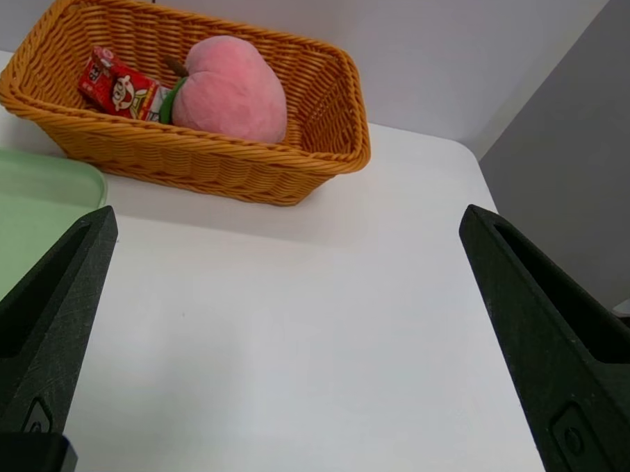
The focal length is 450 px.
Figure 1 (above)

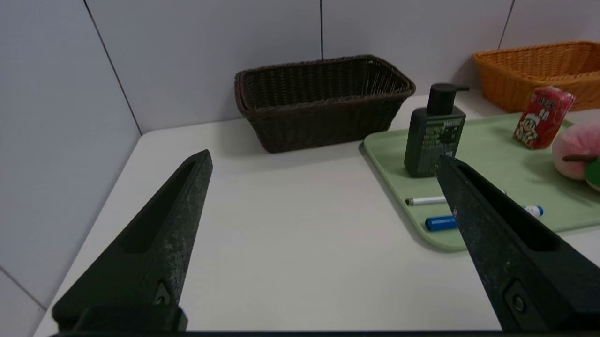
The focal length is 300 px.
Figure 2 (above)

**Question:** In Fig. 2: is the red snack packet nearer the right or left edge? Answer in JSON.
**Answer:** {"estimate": "right"}

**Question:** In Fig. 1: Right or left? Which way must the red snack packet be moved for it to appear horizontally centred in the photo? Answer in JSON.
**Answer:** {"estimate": "right"}

